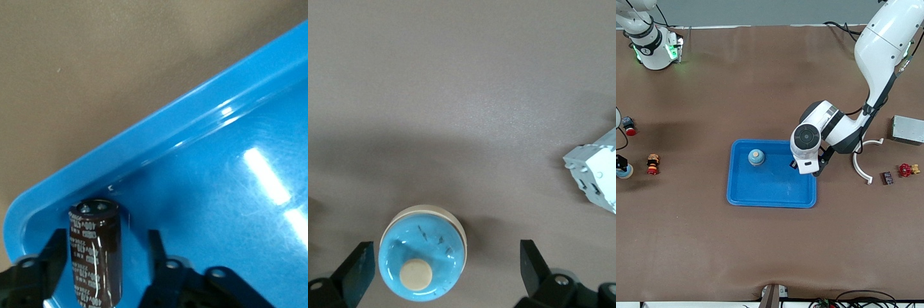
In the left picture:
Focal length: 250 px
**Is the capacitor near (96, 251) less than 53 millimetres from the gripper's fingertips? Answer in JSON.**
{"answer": true}

